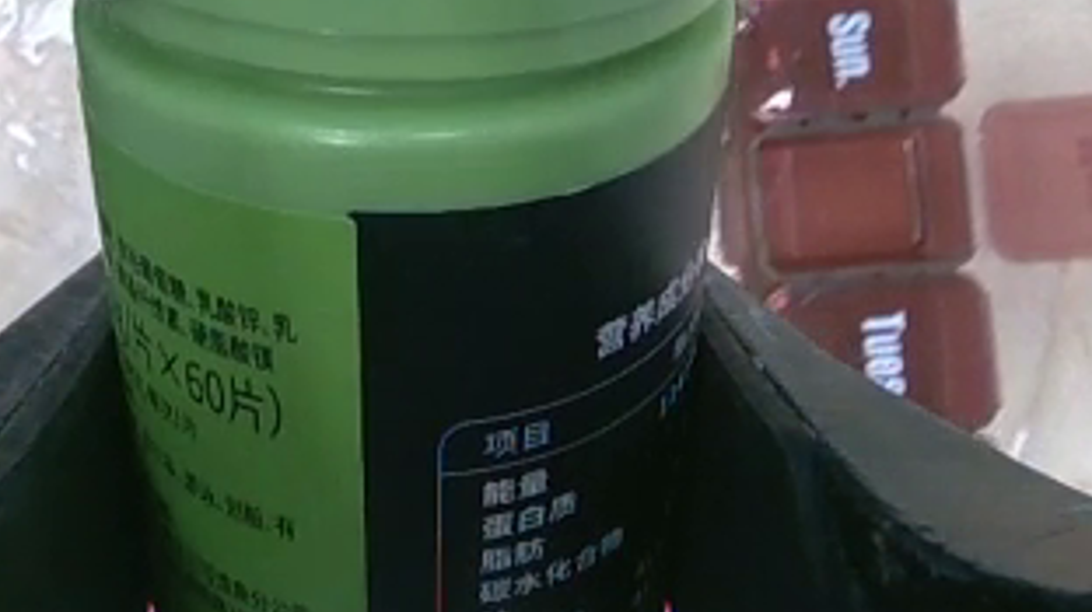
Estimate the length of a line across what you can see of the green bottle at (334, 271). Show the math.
True size ≈ 4.4 cm
Opposite edges: (108, 246), (695, 312)
Size in the image = √((695 − 108)² + (312 − 246)²) = 591 px
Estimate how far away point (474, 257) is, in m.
0.089
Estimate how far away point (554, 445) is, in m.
0.099
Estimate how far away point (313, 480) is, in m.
0.097
